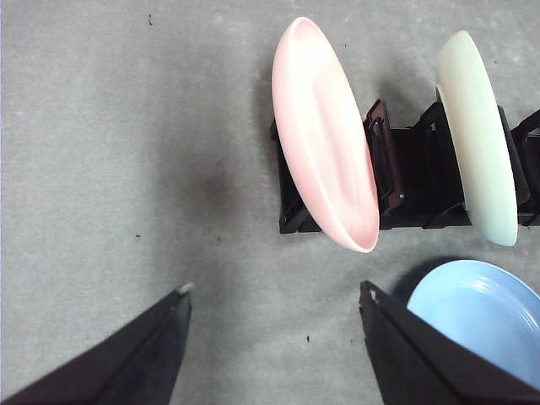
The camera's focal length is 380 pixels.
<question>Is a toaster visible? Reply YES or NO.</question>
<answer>NO</answer>
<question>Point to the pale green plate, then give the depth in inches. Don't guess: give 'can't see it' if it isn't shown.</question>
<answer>(x=477, y=134), 11.3 inches</answer>
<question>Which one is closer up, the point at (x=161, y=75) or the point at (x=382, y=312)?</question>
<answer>The point at (x=382, y=312)</answer>
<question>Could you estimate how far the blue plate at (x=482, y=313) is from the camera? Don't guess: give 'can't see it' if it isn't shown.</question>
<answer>Approximately 15.7 inches</answer>
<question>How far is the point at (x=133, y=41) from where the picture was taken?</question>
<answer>Approximately 16.8 inches</answer>
